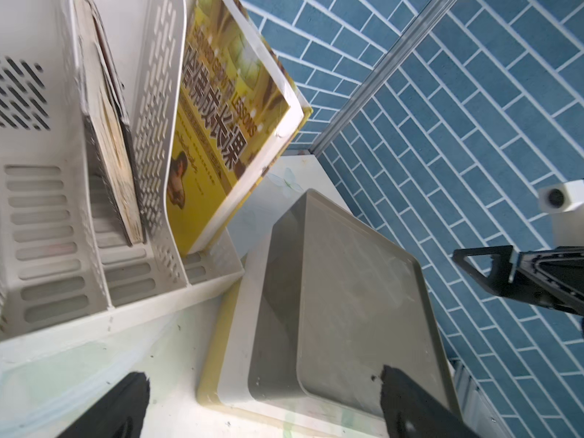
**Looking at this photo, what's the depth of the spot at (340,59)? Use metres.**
0.594 metres

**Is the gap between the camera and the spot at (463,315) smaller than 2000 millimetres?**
Yes

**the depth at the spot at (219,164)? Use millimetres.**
282 millimetres

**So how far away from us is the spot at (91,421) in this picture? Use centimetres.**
5.6 centimetres

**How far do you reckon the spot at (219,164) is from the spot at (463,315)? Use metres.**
0.751 metres

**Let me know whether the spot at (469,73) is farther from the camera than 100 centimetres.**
No

